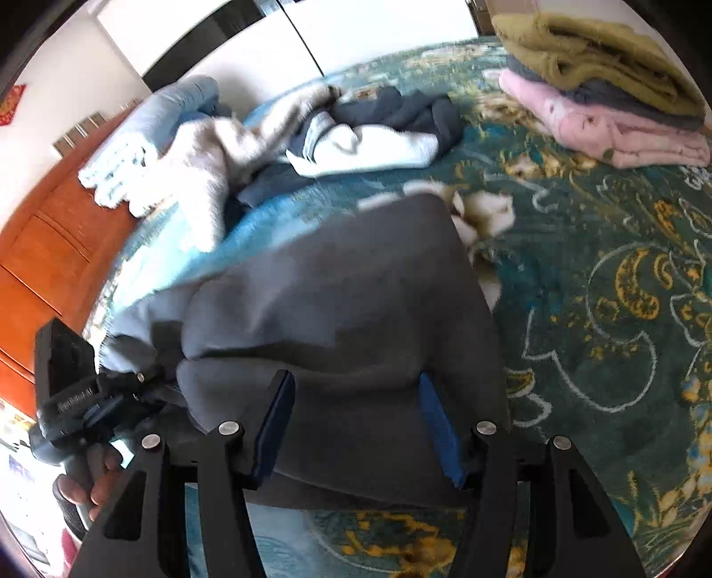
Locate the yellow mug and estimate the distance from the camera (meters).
not in frame

Find the distance between pixel <556, 484> and pixel <196, 182>. In meters, please.
0.404

Give a pixel on a fluffy cream garment, and its distance along the optical axis in meters.
<200, 169>, 0.282 meters

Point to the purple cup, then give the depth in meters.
not in this picture

